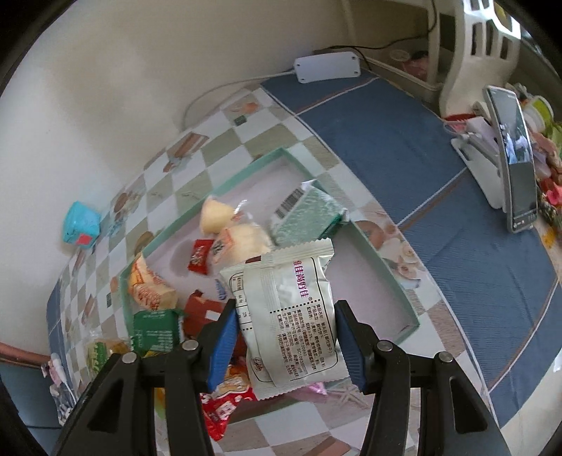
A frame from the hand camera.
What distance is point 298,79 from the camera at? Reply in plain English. Point 298,79 has a depth from the camera of 31.3 cm.
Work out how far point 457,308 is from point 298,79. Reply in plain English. Point 457,308 and point 298,79 sit about 42.8 cm from each other.
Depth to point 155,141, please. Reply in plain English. From where the picture was taken, point 155,141 is about 35.6 cm away.
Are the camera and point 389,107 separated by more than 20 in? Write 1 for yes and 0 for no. 0
